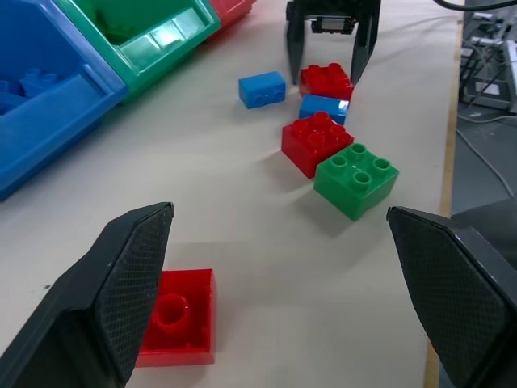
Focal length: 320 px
Nudge the green block located at [354, 178] a little rightward in the picture: are the red block located at [180, 335] and the green block located at [354, 178] then closer together or further apart? -> Further apart
If this photo were flipped left-to-right, would the green block located at [354, 178] be to the left or right of the red block located at [180, 335]? -> Left
